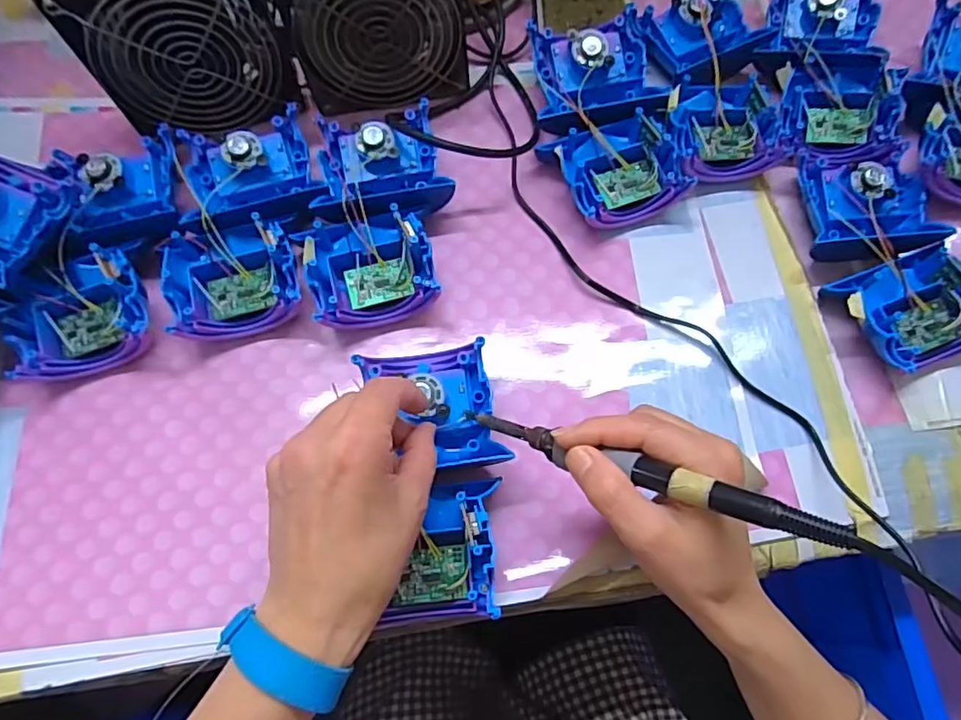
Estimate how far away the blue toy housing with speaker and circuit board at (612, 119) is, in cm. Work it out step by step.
Edges: (580, 29), (633, 225)
Real size ≈ 15.1 cm
Apparent size = √((633 - 580)² + (225 - 29)²) = 203 px
Focal length ≈ 590 px
Distance = focal length · real size / apparent size = 590 · 15.1 / 203 = 43.9 cm
